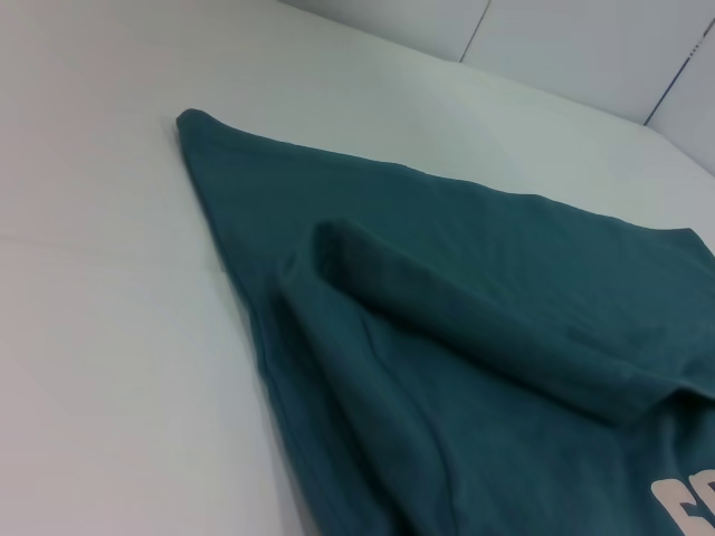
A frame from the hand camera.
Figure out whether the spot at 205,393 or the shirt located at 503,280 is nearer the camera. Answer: The spot at 205,393 is closer.
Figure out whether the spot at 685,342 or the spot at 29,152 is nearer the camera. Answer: The spot at 29,152 is closer.
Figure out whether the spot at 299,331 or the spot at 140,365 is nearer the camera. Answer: The spot at 140,365 is closer.
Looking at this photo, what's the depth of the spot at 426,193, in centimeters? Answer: Estimated at 53.1 centimeters.
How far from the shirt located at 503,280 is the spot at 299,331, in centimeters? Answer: Close to 18.7 centimeters.
